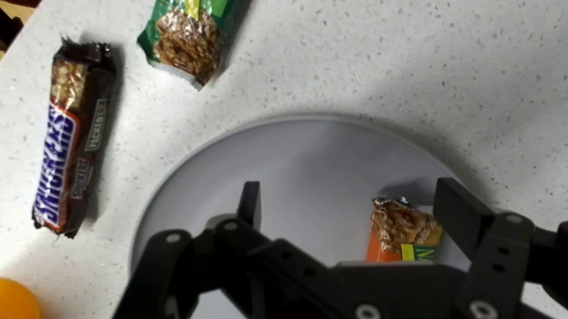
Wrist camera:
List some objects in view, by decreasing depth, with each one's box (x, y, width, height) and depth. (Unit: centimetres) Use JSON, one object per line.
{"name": "gray plate", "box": [130, 116, 339, 202], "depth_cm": 22.4}
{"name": "Snickers bar", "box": [32, 39, 84, 199], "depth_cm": 19.1}
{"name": "green granola bar", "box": [137, 0, 98, 89], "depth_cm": 18.3}

